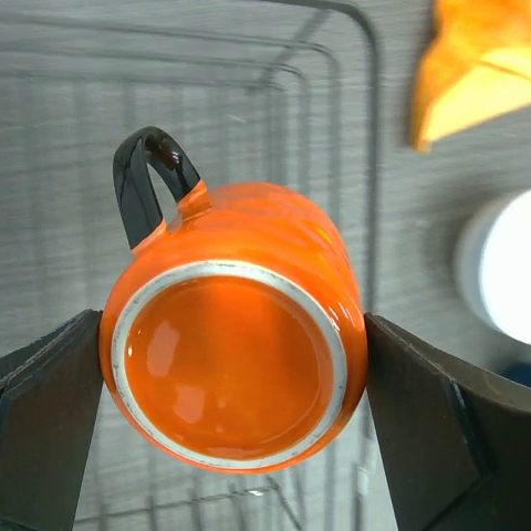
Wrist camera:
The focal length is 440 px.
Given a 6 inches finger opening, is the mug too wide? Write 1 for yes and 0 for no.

0

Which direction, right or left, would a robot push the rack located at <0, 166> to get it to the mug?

Right

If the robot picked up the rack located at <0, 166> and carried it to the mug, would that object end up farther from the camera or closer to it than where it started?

Closer

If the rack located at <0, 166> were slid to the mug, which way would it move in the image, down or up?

Down

